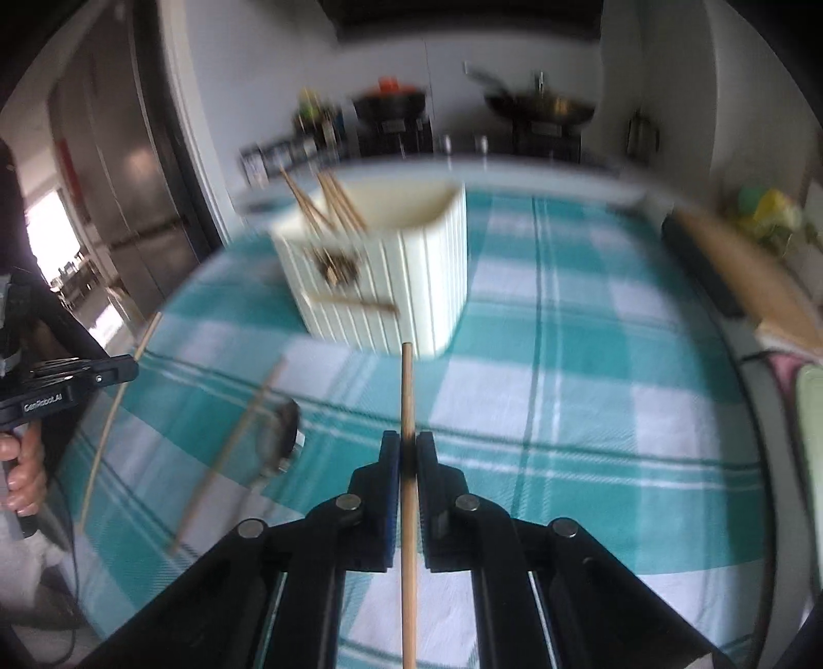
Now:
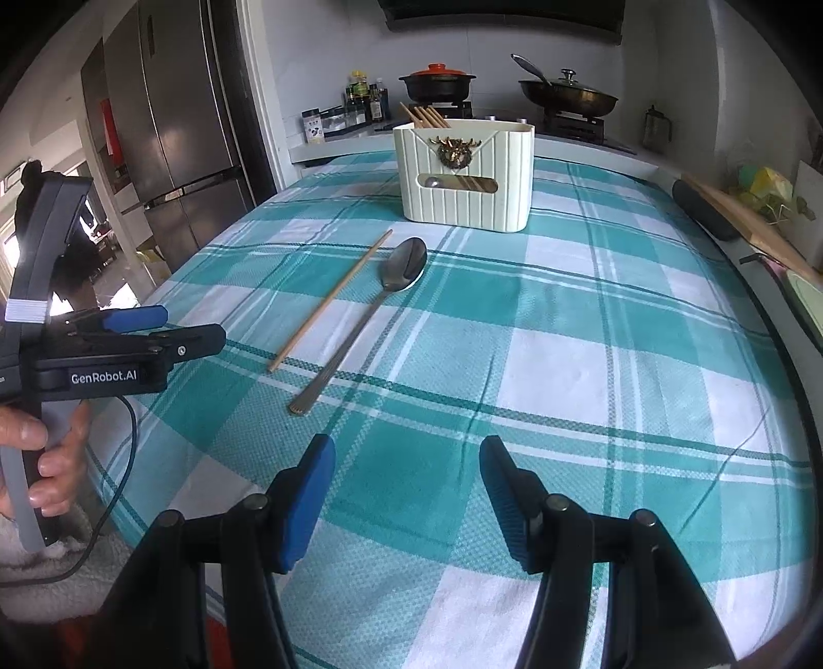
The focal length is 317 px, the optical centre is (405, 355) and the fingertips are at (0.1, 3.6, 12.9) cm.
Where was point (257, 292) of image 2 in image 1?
[164, 443]
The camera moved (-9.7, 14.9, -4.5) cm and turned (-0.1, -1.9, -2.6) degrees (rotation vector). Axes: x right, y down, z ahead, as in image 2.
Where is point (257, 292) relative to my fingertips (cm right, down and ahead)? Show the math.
Same point in image 1: (164, 443)
Lens distortion: too large to triangulate
Depth by eye ~ 31.1 cm
Right of the camera ~ -16.0 cm
Down from the camera ~ -6.8 cm
Offset = (right, down, depth) - fingertips = (-16.0, -6.8, 31.1) - (0.1, 3.6, 12.9) = (-16.1, -10.4, 18.2) cm
Between the fingers? no
